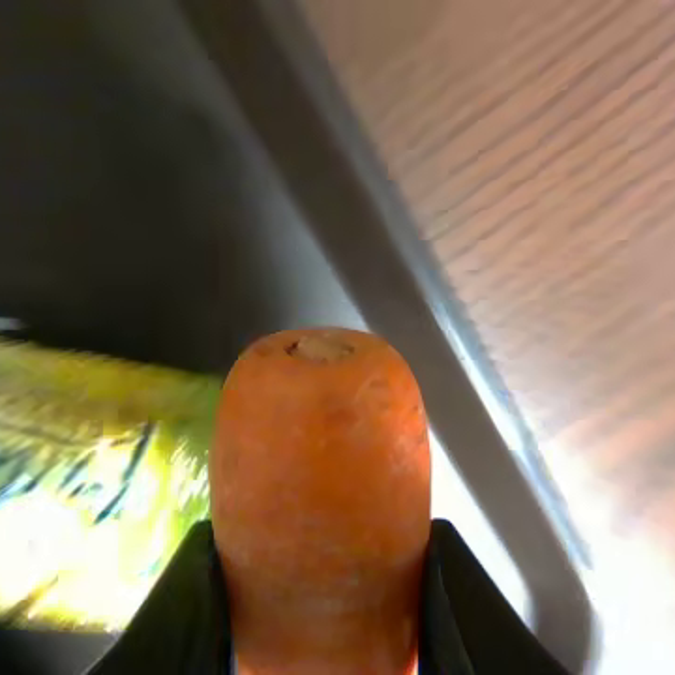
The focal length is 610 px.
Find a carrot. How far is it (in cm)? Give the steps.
Position in the image: (321, 428)
Edge pixels: (212, 501), (428, 501)
Size in the image = 428 - 212 = 216 px
Physical size ≈ 2.8 cm
Distance = focal length × physical size / size in the image = 610 × 2.8 / 216 = 7.9 cm
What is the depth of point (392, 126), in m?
0.113
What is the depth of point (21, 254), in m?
0.103
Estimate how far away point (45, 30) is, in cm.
9.4
